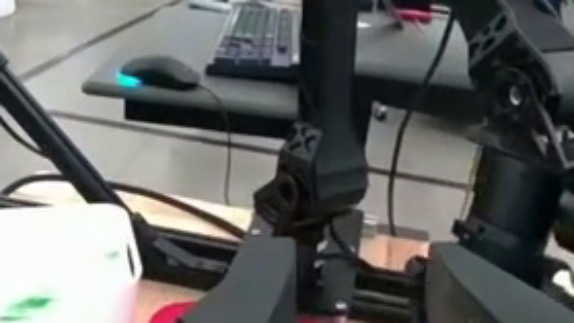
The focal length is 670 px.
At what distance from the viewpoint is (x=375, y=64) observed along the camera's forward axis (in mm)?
1011

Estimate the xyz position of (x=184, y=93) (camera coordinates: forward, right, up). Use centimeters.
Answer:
(101.2, -15.5, 10.3)

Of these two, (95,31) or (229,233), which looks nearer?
(229,233)

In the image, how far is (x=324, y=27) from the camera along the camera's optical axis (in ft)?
1.850

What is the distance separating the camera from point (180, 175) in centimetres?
264.1

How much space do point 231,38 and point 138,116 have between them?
28.4 centimetres

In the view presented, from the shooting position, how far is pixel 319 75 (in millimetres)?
580

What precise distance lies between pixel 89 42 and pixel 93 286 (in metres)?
3.717

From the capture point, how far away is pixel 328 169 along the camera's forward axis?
23.68 inches

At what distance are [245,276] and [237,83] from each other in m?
0.991

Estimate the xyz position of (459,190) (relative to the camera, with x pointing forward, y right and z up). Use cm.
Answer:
(290.8, 75.6, -12.4)

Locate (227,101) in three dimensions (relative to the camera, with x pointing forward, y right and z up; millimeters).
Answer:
(1004, -89, 90)

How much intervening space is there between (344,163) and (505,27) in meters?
0.225

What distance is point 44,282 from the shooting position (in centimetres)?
58.0

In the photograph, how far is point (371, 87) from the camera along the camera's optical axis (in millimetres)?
996

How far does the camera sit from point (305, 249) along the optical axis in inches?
25.55

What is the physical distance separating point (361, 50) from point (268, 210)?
1.631 feet

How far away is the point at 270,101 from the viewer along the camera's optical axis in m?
1.019

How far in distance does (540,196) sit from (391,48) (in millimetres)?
711
